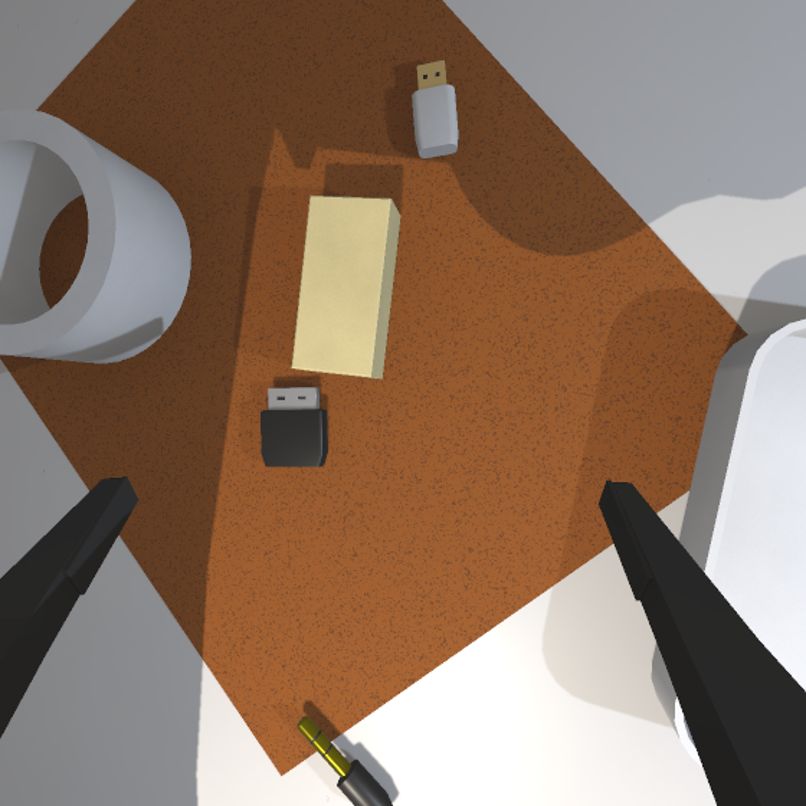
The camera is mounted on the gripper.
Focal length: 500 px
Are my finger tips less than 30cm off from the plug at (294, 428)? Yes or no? yes
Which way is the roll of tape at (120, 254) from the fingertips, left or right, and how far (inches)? 4.2in left
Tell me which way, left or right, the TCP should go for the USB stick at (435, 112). right
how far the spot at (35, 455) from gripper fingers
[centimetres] approximately 23.7cm
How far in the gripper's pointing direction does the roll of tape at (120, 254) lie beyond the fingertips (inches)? approximately 4.5in
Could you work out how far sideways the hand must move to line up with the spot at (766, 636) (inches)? 5.8in right
